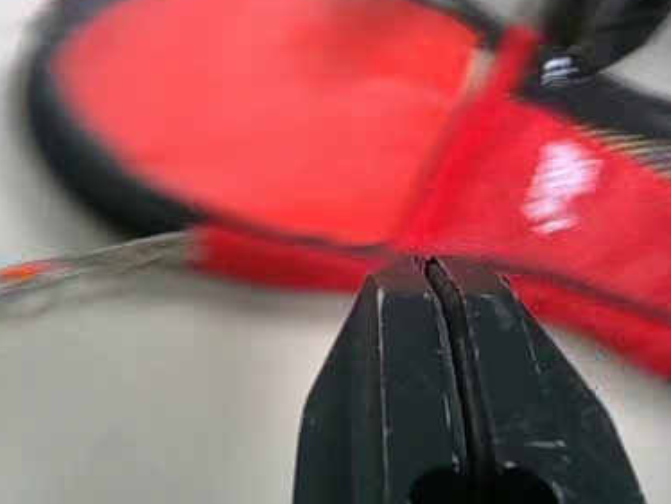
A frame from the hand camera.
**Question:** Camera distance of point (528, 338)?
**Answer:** 72 millimeters

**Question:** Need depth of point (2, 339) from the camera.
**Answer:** 187 millimeters

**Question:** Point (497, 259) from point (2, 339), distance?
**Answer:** 136 millimeters

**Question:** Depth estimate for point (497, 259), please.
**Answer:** 204 millimeters

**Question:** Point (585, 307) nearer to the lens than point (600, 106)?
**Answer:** Yes

